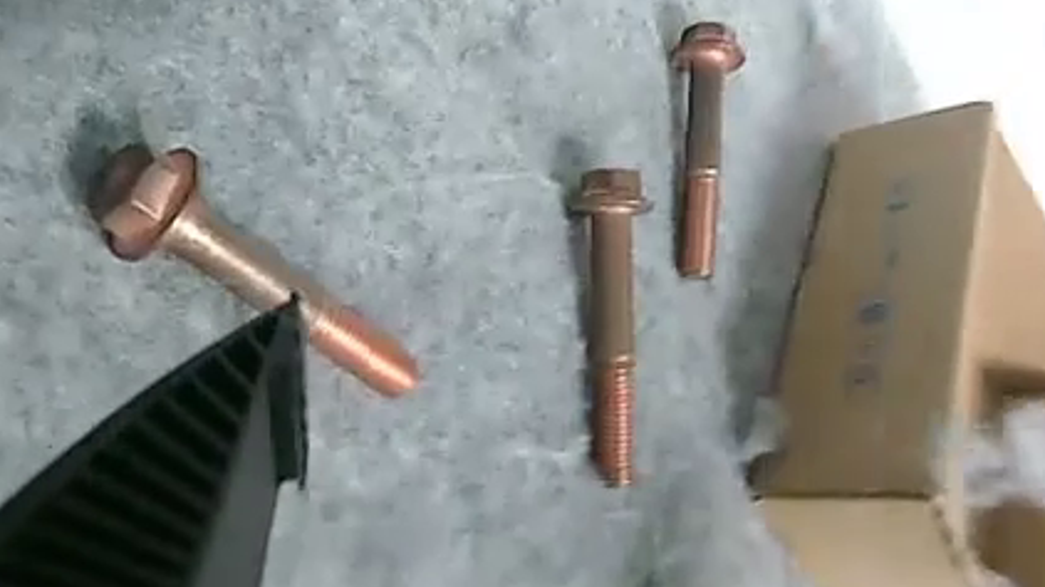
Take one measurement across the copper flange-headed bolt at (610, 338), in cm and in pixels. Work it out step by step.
True span: about 7.3 cm
Edges: (610, 169), (610, 484)
Span in the image = 484 - 169 = 315 px
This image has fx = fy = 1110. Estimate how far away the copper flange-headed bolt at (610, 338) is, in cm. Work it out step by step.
Distance = focal length * true span / span in the image = 1110 * 7.3 / 315 = 25.7 cm
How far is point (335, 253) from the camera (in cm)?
21.6
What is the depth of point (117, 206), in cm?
17.3
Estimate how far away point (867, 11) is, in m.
0.45
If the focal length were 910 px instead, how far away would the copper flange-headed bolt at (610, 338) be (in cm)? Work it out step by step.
Distance = focal length * true span / span in the image = 910 * 7.3 / 315 = 21.1 cm
